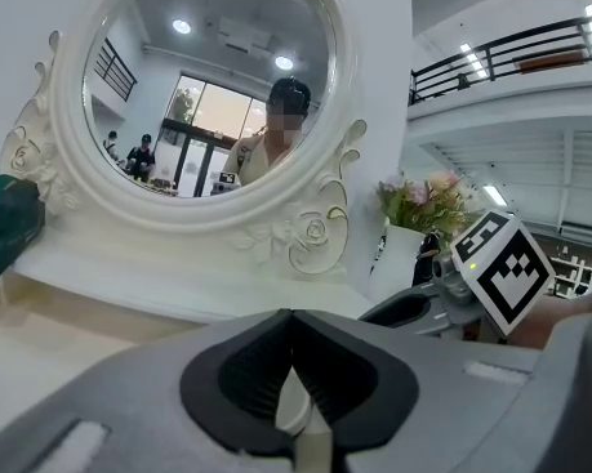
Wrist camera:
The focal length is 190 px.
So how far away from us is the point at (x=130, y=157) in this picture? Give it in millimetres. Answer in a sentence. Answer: The point at (x=130, y=157) has a depth from the camera of 238 mm.
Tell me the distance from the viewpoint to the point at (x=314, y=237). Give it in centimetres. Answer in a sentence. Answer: Along the camera's viewing axis, the point at (x=314, y=237) is 32.3 cm out.
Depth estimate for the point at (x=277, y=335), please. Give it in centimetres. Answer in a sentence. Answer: The distance between the lens and the point at (x=277, y=335) is 8.9 cm.
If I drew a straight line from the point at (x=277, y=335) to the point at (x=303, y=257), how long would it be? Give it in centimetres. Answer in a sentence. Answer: The distance of the point at (x=277, y=335) from the point at (x=303, y=257) is about 25.4 cm.
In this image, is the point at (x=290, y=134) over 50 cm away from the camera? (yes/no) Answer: No.
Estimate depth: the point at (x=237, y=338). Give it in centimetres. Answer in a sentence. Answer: The estimated depth of the point at (x=237, y=338) from the camera is 7.3 cm.
